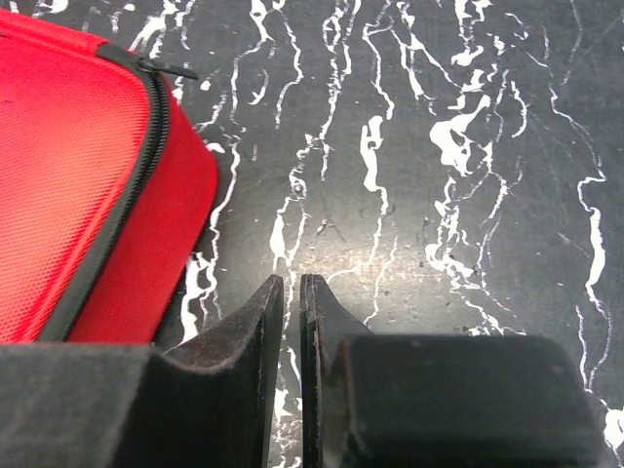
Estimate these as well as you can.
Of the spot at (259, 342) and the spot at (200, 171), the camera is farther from the spot at (200, 171).
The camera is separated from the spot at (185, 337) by two hundred forty millimetres.
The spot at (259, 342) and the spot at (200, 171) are one hundred fifty-four millimetres apart.
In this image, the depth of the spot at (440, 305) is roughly two hundred thirty-five millimetres.
